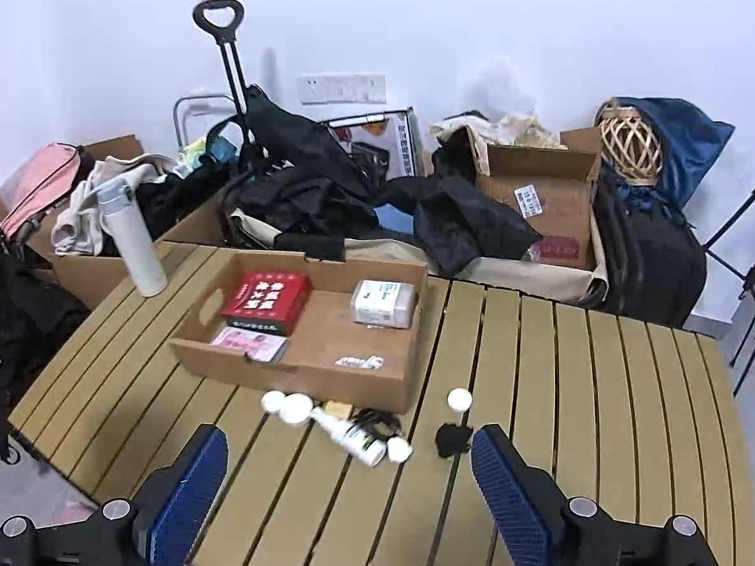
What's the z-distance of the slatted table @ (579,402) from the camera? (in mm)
approximately 435 mm

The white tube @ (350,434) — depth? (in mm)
approximately 412 mm

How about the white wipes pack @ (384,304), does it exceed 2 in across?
yes

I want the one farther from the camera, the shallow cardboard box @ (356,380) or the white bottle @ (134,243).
the white bottle

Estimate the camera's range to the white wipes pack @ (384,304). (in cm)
approximately 52.7 cm

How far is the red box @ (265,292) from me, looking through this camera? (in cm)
approximately 58.4 cm

